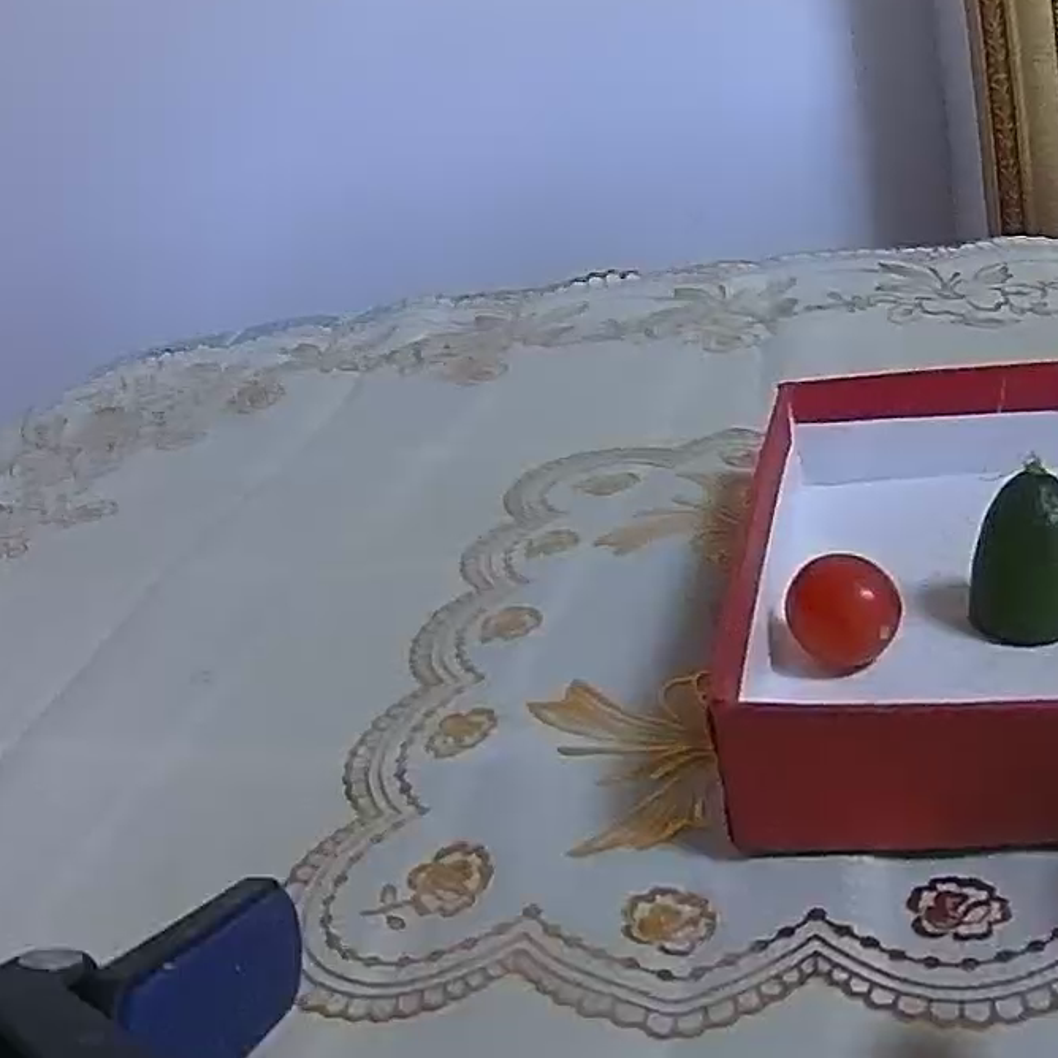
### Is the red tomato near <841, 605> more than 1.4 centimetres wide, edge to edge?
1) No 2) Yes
2

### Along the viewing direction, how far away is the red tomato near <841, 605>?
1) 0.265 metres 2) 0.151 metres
1

